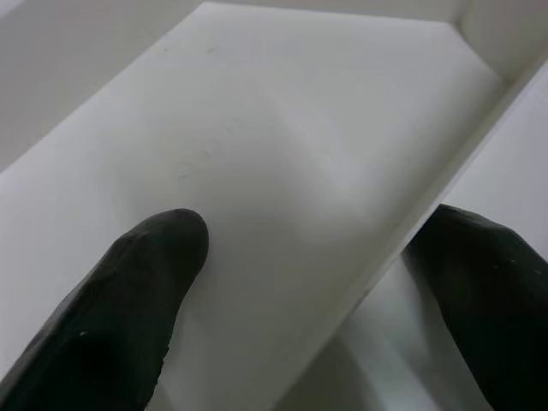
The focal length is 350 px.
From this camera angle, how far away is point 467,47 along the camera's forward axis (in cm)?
12.3

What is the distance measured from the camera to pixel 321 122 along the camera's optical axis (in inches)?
4.91

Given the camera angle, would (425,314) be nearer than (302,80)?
Yes

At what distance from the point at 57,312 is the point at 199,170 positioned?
7.2 centimetres

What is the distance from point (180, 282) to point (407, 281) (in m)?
0.057

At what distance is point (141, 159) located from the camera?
131 millimetres

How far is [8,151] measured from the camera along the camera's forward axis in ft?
0.462

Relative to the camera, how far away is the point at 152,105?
0.473ft

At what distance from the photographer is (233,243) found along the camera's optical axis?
0.355ft

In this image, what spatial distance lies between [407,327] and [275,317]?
34 mm

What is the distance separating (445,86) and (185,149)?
0.312ft

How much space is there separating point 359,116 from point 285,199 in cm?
4.0

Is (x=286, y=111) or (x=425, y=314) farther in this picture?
(x=286, y=111)

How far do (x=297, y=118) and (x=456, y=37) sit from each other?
6.5 centimetres

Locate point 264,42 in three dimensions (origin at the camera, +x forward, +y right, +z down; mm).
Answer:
(151, -6, -70)

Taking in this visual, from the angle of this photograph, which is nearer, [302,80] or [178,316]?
[178,316]

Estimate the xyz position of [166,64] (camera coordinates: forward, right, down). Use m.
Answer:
(0.154, -0.050, -0.062)

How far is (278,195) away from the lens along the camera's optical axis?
0.375 feet

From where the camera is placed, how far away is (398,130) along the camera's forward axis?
11.6 centimetres

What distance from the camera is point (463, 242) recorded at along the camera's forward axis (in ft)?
0.247

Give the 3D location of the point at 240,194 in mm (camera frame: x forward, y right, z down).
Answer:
(117, -13, -3)
